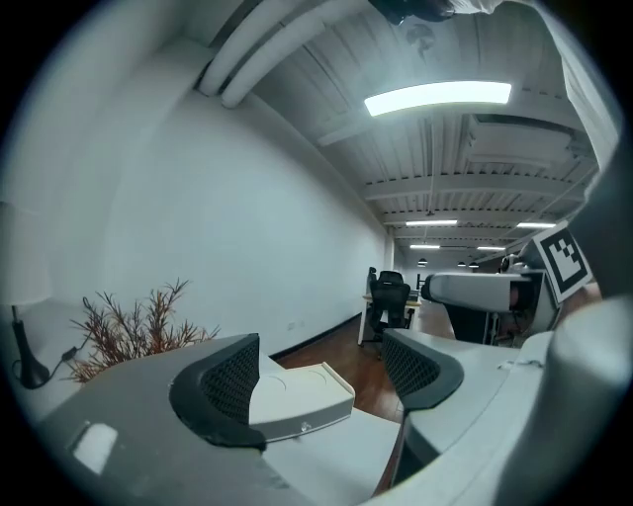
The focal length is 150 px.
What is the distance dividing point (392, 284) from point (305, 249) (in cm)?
109.6

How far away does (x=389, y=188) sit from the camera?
99.09 inches

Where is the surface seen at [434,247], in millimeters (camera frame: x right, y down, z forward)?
(3567, -185, 3913)

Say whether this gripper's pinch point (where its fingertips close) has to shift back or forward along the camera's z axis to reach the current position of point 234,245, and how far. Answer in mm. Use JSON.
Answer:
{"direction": "forward", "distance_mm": 964}

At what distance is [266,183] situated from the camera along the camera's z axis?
1256mm

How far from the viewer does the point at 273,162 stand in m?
1.29

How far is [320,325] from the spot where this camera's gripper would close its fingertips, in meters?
2.13

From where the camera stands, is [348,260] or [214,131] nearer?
[214,131]

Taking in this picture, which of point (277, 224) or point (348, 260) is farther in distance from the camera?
point (348, 260)

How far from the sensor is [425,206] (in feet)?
10.23

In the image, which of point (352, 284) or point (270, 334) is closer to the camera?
point (270, 334)

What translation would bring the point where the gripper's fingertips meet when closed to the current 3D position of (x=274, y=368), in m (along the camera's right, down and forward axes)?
(-0.147, 0.310, 0.283)

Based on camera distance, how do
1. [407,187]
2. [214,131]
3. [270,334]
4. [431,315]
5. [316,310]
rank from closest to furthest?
[214,131] → [270,334] → [316,310] → [407,187] → [431,315]

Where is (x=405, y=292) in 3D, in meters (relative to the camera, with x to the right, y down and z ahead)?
(0.981, 0.438, 1.530)

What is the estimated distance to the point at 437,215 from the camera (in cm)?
304.1

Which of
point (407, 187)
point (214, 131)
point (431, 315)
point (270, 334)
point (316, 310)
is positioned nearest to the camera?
point (214, 131)

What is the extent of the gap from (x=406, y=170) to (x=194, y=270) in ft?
10.10

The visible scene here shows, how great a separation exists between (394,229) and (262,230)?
447.0 centimetres

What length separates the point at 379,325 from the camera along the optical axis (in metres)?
1.70

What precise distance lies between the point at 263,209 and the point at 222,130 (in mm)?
758

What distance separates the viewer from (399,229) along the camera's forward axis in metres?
4.49

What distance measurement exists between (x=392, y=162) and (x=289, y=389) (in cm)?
280.1

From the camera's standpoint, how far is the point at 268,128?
3.904 feet

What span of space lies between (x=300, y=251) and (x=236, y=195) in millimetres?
855

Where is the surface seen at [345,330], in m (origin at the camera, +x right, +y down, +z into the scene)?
(0.470, 1.342, 2.402)

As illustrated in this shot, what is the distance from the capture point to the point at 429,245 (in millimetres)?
3963

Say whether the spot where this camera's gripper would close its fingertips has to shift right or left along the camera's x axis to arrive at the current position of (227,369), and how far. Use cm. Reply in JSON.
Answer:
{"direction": "left", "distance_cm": 4.9}
